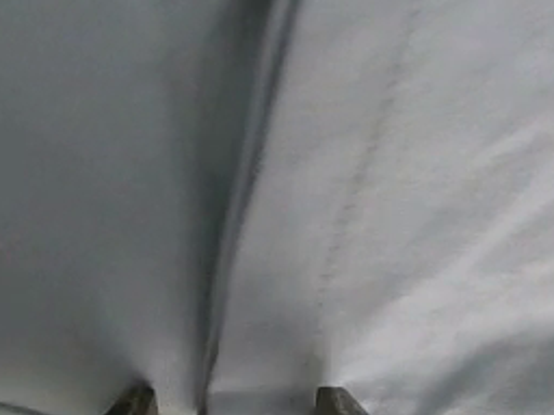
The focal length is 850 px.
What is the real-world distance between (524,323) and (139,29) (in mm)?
106

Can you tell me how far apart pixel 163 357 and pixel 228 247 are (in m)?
0.024

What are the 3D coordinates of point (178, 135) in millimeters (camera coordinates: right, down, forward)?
(-15, -11, 130)

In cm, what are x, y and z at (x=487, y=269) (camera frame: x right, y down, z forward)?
(4.1, 1.2, 16.7)

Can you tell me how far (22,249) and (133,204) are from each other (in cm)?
1.8

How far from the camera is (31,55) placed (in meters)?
0.115

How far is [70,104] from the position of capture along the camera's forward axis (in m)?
0.121

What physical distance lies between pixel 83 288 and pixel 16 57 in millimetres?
39

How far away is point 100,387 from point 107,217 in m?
0.033

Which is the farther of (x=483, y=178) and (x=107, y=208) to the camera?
(x=483, y=178)

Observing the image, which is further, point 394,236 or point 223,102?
point 394,236

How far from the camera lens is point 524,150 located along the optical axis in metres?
0.158

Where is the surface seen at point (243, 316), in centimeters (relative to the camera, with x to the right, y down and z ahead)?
(-0.6, 2.0, 15.0)

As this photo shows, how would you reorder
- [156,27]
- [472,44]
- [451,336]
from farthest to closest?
1. [451,336]
2. [472,44]
3. [156,27]

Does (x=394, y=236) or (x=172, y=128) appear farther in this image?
(x=394, y=236)

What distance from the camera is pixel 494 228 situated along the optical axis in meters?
0.162

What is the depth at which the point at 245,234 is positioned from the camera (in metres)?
0.142

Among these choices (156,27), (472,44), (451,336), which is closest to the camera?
(156,27)

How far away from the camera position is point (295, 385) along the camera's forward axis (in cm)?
16.2

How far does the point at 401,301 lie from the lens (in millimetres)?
162

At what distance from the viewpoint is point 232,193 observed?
0.455ft

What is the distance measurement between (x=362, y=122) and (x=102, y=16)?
0.046 m

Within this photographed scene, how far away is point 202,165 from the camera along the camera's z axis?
134 millimetres
